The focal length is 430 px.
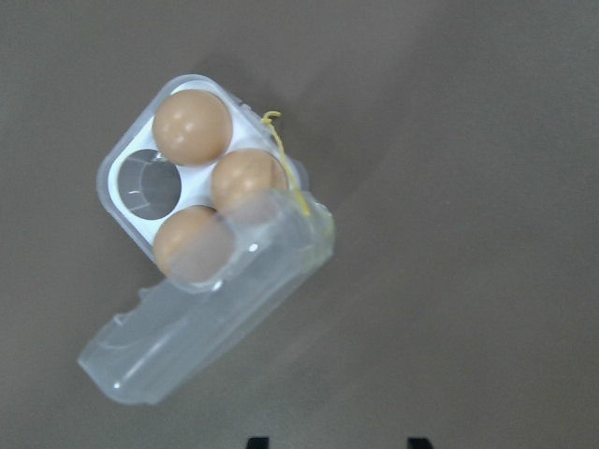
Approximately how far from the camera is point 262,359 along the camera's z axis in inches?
11.29

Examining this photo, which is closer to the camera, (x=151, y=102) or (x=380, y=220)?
(x=380, y=220)

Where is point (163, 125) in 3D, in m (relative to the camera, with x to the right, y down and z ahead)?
(-0.070, -0.050, 0.222)

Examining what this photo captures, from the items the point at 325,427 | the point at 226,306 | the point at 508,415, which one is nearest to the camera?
the point at 226,306

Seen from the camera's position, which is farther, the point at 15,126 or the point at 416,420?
the point at 15,126

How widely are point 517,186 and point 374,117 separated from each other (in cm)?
8.8

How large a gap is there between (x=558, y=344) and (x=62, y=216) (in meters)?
0.332

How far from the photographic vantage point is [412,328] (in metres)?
0.262

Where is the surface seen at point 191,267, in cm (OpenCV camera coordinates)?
(-5.3, 2.2, 21.1)

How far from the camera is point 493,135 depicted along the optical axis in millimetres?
240

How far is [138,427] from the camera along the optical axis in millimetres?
315

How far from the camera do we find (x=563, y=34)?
227 mm

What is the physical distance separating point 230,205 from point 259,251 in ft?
0.110

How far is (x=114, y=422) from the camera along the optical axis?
31.9cm

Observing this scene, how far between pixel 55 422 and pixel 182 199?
0.220 meters

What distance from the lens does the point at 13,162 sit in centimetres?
31.5

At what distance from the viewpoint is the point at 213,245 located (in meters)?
0.212

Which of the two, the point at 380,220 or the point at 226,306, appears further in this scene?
the point at 380,220

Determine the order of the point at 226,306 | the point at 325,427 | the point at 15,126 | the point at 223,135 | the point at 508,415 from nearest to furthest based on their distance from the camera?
1. the point at 226,306
2. the point at 223,135
3. the point at 508,415
4. the point at 325,427
5. the point at 15,126

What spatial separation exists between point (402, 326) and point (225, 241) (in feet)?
0.410

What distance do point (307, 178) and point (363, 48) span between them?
8.2 centimetres

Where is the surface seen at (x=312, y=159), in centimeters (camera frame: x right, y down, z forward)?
(0.7, -3.9, 26.5)

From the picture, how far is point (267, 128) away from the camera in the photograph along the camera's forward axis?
0.243 metres
